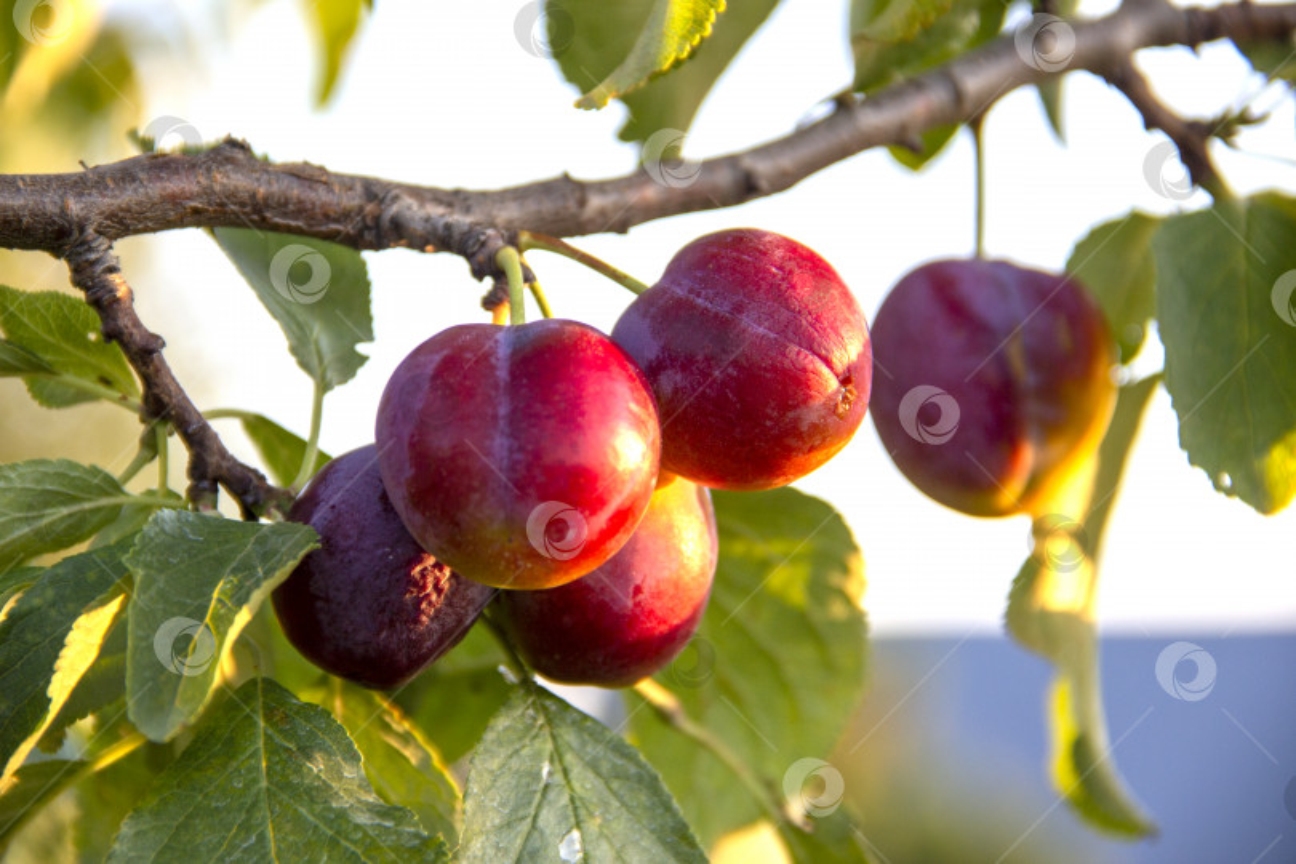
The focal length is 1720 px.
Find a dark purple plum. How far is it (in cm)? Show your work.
Pixel: (368, 583)
Edges: (320, 471), (410, 676)
Size in pixels = sqrt((410 - 320)**2 + (676 - 471)**2) = 224 px
Physical size ~ 3.1 cm
Distance from the camera = focal length * physical size / size in pixels = 1720 * 3.1 / 224 = 23.8 cm
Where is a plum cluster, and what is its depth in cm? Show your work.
Pixel: (576, 469)
Edges: (288, 637), (855, 306)
Size in pixels = sqrt((855 - 288)**2 + (637 - 306)**2) = 657 px
Physical size ~ 8.9 cm
Distance from the camera = focal length * physical size / size in pixels = 1720 * 8.9 / 657 = 23.3 cm
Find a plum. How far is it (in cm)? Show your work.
Pixel: (520, 450)
Edges: (380, 424), (655, 476)
Size in pixels = sqrt((655 - 380)**2 + (476 - 424)**2) = 280 px
Physical size ~ 3.6 cm
Distance from the camera = focal length * physical size / size in pixels = 1720 * 3.6 / 280 = 22.1 cm
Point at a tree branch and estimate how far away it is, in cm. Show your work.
Pixel: (164, 384)
Edges: (74, 244), (253, 516)
Size in pixels = sqrt((253 - 74)**2 + (516 - 244)**2) = 326 px
Physical size ~ 4.8 cm
Distance from the camera = focal length * physical size / size in pixels = 1720 * 4.8 / 326 = 25.3 cm
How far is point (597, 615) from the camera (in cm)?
24.8
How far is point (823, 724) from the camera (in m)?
0.333
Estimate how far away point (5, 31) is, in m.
0.352
